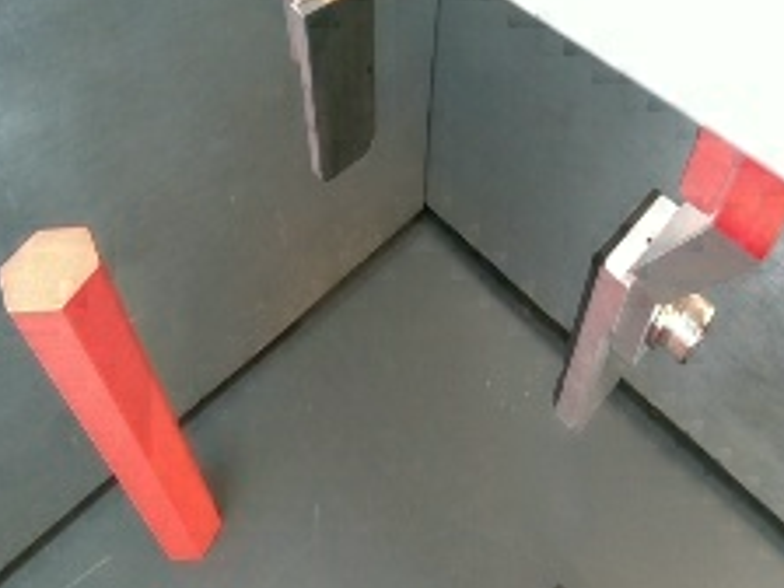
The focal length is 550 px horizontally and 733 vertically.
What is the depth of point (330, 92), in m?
0.12
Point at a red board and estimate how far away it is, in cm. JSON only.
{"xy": [61, 295], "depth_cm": 17.7}
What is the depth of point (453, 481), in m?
0.32
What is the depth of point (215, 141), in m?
0.33
